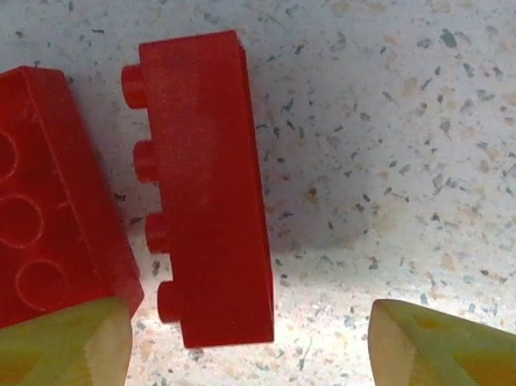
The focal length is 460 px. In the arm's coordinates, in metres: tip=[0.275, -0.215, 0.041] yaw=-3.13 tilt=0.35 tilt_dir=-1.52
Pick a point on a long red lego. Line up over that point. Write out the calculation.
Long red lego: at (190, 81)
Where the gripper would land: (247, 320)
Offset right in the picture ≈ -0.011 m
Offset up in the picture ≈ 0.049 m
Picture right, in the arm's axes = (cos(yaw), sin(yaw)) = (cos(-3.13), sin(-3.13)) = (-1.000, -0.012)
Picture up, in the arm's axes = (-sin(yaw), cos(yaw)) = (0.012, -1.000)
Move = offset right * picture right + offset up * picture up = -0.011 * (-1.000, -0.012) + 0.049 * (0.012, -1.000) = (0.012, -0.049) m
Target = tip + move = (0.275, -0.215) + (0.012, -0.049) = (0.287, -0.264) m
Distance to move = sqrt(0.012^2 + (-0.049)^2) = 0.050 m
Already lined up (within 0.02 m)? 0.050 >= 0.02, so no
